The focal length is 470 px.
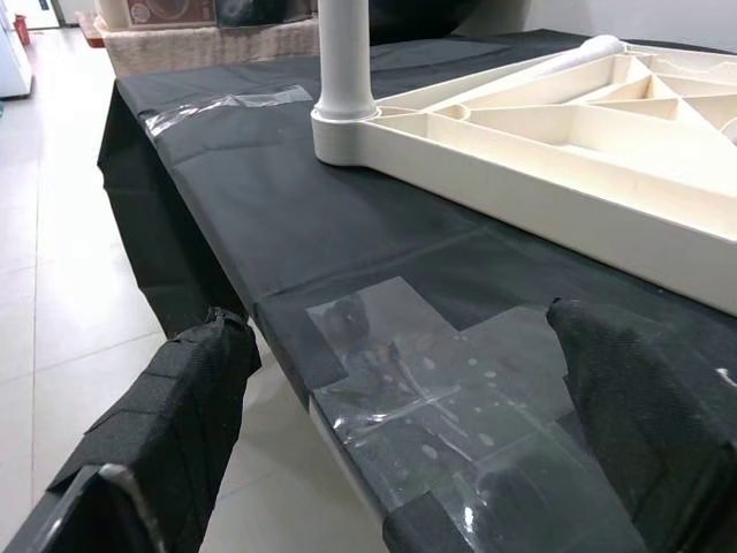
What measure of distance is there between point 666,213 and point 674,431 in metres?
0.227

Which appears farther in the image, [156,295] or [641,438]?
[156,295]

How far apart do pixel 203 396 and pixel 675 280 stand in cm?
23.9

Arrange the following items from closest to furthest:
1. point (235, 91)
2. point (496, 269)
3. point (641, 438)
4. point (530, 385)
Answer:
point (641, 438) < point (530, 385) < point (496, 269) < point (235, 91)

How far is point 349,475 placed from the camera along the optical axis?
0.544ft

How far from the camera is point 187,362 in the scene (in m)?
0.077

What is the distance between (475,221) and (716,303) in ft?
0.439

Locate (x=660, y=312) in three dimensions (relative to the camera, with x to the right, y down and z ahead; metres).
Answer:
(0.137, 0.019, 0.224)

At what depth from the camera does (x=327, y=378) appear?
193 mm

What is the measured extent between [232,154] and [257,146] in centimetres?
2.5

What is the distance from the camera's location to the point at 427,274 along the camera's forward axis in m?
0.253

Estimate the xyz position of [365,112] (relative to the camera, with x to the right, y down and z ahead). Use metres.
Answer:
(-0.007, -0.128, 0.374)

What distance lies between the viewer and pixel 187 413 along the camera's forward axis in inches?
2.83

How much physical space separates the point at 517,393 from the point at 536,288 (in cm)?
7.4

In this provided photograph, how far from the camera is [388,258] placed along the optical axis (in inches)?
10.48

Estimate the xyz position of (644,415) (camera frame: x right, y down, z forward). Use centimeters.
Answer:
(4.1, 2.2, 7.2)

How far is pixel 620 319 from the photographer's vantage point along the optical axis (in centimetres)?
8.2

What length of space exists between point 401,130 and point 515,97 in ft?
0.509

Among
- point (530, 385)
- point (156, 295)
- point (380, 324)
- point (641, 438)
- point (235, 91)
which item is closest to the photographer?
point (641, 438)

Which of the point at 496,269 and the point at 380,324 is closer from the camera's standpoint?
the point at 380,324

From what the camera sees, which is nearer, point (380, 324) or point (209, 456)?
point (209, 456)

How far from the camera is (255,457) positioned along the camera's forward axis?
887 mm

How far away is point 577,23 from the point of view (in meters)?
0.894
